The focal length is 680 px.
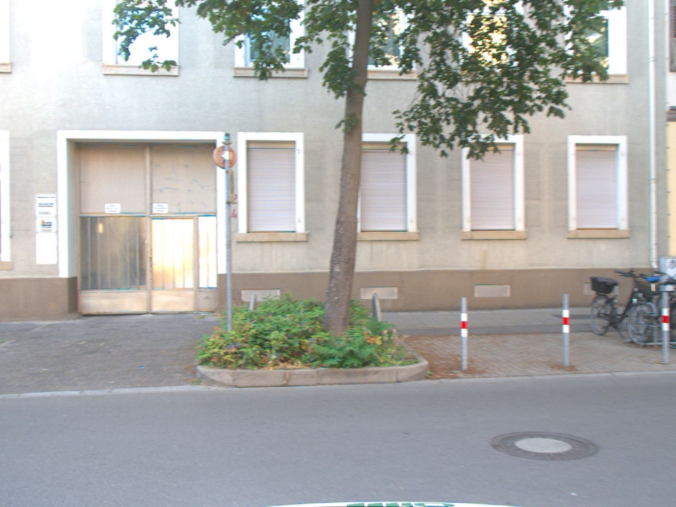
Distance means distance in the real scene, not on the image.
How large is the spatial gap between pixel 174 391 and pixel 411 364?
2.93 meters

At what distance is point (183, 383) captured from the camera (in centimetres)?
864

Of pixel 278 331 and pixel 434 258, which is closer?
pixel 278 331

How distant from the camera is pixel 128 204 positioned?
15416 mm

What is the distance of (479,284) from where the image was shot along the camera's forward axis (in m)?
15.4

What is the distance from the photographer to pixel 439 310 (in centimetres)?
1526

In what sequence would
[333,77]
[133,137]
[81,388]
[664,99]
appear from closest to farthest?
[81,388]
[333,77]
[133,137]
[664,99]

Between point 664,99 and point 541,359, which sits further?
point 664,99

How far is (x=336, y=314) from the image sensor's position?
927 centimetres

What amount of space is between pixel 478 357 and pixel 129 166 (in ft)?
30.2

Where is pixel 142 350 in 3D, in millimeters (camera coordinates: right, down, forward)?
(-3140, 1480, 11127)

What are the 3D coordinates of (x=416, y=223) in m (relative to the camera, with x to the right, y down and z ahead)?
(1.78, -0.64, 15.33)

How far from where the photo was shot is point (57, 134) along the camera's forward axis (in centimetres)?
1463

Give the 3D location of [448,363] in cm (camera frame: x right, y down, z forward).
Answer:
(155, 147, 949)

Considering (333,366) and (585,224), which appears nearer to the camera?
(333,366)

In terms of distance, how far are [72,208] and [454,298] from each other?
8.56 m

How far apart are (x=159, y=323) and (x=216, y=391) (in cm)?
666

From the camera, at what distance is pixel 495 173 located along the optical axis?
1562 cm

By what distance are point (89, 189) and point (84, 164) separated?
0.55 meters

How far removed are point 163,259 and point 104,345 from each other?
391 centimetres

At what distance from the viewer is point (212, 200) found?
1557 cm

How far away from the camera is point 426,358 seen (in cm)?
933

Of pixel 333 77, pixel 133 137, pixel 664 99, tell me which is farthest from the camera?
pixel 664 99
